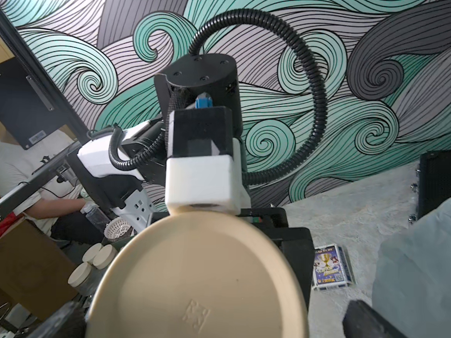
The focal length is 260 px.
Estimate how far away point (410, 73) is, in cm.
65.8
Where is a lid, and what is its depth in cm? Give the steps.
Position in the image: (197, 331)
Edges: (91, 306), (305, 306)
Size in pixels = 305 - 91 = 214 px
Physical size ≈ 7.9 cm
Depth = focal length * physical size / size in pixels = 260 * 7.9 / 214 = 9.6 cm
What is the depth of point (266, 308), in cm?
9.0
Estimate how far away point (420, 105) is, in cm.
69.4
